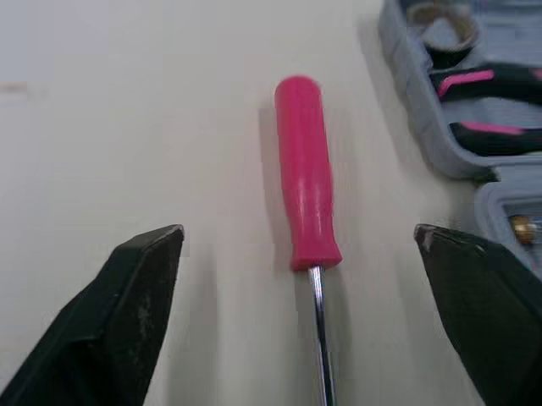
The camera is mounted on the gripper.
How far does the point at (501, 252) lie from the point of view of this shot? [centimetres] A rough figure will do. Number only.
7
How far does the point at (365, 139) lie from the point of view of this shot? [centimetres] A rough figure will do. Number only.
17
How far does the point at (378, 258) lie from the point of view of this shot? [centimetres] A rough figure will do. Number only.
14
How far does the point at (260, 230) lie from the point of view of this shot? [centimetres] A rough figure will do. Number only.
14
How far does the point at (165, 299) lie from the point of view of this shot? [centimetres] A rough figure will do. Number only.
8
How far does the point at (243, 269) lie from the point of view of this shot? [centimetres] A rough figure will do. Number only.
14
